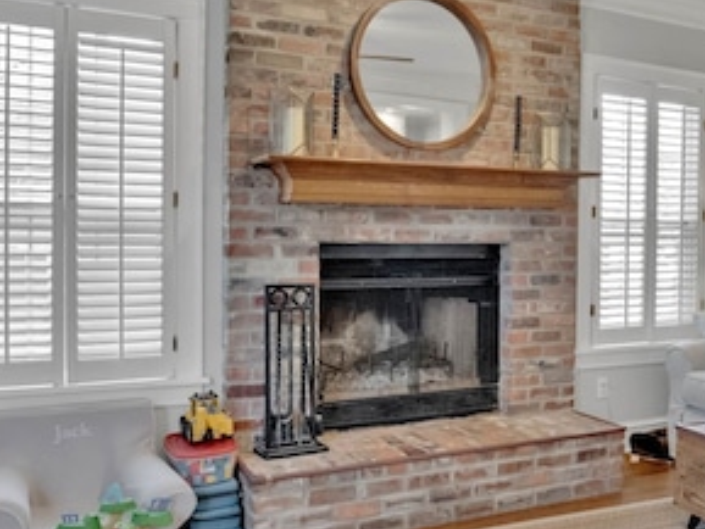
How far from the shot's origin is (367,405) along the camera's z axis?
426 cm

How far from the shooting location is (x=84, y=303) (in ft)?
12.0

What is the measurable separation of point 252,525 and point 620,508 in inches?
66.5

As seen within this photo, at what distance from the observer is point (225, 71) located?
3.83 meters

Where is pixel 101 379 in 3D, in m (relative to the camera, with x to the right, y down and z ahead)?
(-1.04, 0.48, 3.70)

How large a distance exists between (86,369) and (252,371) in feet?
2.24

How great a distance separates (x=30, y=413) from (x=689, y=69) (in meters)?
4.06

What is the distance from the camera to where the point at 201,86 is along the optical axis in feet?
12.5

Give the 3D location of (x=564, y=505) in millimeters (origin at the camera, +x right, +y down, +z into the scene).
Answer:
(1014, 1150, 3867)

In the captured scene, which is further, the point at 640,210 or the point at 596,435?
the point at 640,210

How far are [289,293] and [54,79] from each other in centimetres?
129

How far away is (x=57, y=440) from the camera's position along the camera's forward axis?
3540mm

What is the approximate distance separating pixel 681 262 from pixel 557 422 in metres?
1.50

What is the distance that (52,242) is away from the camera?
360 cm

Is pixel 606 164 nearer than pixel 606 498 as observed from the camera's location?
No

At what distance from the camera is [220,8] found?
383 centimetres

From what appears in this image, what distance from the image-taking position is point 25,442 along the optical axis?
11.5 ft

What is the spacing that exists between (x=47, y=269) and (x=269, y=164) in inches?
39.0

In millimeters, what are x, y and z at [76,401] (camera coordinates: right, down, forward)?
(-1125, 568, 3667)

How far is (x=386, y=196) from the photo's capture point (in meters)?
3.94

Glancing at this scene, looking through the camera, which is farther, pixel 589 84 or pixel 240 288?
pixel 589 84
